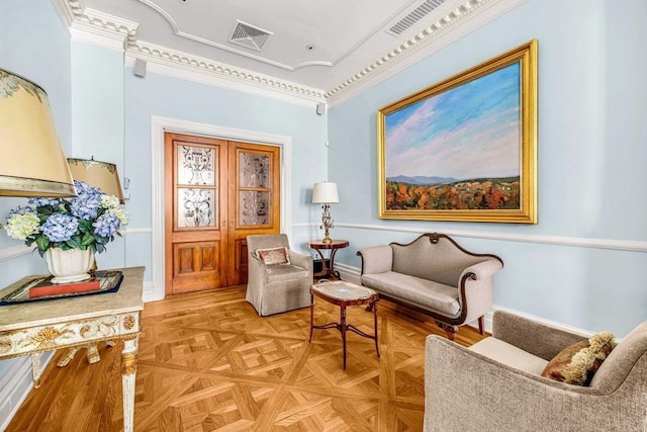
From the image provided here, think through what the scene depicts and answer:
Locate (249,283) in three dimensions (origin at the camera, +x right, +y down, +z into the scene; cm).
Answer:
(-91, 83, 350)

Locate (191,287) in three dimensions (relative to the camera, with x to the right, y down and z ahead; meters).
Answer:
(-1.85, 1.01, 3.99)

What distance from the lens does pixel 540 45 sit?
234 centimetres

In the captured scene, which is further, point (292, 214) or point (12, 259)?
point (292, 214)

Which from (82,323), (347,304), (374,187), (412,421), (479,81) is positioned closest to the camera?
(82,323)

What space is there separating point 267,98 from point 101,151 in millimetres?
2334

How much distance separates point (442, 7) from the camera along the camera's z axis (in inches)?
111

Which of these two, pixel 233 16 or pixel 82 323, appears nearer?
pixel 82 323

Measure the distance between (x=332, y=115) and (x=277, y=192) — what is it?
163 centimetres

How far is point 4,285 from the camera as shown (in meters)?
1.65

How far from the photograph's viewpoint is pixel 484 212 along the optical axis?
2.69 m

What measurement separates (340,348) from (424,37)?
336 centimetres

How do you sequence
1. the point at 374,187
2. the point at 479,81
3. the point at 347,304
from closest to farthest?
the point at 347,304, the point at 479,81, the point at 374,187

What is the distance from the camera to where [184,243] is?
3965 mm

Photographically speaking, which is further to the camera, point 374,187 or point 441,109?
point 374,187

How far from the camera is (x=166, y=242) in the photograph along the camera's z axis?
3.81 metres

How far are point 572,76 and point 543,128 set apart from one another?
0.40m

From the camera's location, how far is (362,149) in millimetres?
4227

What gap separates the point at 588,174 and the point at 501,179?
58 cm

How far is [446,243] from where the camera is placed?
2.97m

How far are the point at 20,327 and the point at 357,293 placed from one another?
1.89 meters

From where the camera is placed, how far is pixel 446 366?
1097 mm

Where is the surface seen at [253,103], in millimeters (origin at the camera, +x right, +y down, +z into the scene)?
(-1069, -1707, 4324)
